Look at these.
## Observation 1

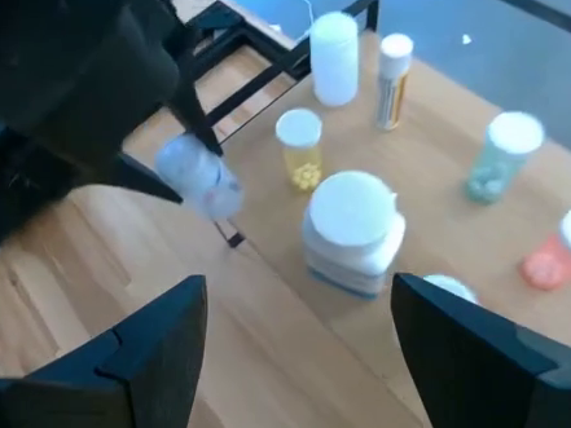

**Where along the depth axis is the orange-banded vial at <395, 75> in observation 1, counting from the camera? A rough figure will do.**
263mm

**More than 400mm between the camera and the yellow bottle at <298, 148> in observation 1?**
Nope

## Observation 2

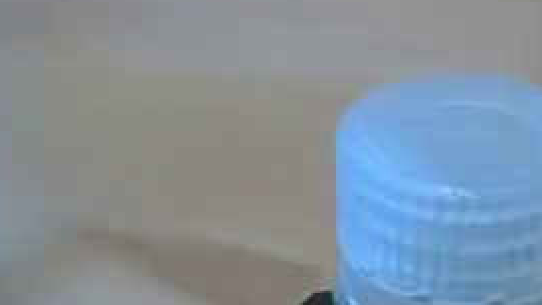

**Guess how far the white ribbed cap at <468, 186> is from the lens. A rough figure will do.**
68mm

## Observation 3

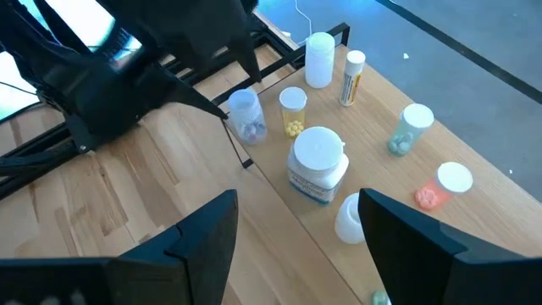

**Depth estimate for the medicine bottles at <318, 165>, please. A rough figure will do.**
213mm

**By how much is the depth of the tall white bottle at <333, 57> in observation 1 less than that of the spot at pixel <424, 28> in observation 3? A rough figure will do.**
1476mm

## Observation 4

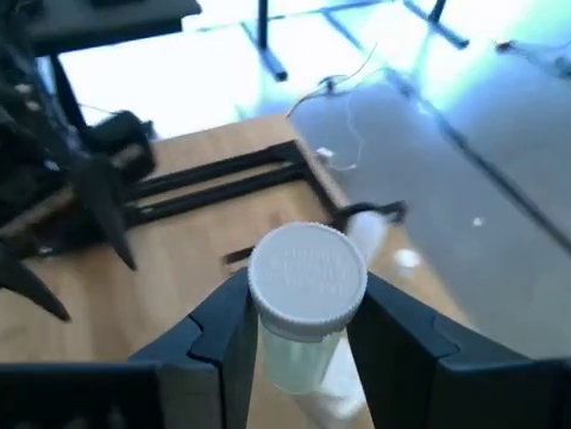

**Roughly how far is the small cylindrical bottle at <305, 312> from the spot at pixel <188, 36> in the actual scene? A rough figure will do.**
3017mm

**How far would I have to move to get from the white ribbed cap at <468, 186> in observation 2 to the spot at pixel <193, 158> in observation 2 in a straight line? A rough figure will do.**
116mm

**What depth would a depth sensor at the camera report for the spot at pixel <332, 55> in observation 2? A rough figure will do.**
134mm

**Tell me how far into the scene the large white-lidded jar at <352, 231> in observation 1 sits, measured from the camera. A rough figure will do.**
192mm

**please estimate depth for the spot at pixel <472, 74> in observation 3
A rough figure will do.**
1563mm

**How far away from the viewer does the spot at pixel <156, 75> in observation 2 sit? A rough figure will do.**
173mm

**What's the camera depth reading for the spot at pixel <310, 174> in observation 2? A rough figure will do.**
152mm

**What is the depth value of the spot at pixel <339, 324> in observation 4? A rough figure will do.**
82mm

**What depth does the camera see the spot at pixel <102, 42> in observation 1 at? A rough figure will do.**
122mm

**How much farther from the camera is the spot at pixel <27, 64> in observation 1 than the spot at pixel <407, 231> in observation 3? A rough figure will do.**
44mm

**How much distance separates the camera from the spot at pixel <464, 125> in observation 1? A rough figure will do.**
307mm

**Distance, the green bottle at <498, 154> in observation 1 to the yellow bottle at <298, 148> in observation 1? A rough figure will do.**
110mm

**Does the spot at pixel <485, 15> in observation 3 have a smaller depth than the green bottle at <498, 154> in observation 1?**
Nope

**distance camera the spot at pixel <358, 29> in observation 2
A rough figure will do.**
127mm

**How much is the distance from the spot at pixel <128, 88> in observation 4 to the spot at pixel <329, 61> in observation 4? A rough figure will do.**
1309mm

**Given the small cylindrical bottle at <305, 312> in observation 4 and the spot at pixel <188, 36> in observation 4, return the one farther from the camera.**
The spot at pixel <188, 36> in observation 4

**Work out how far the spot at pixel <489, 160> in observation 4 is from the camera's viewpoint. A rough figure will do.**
2054mm

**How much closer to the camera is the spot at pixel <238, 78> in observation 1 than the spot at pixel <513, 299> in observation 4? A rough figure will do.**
985mm

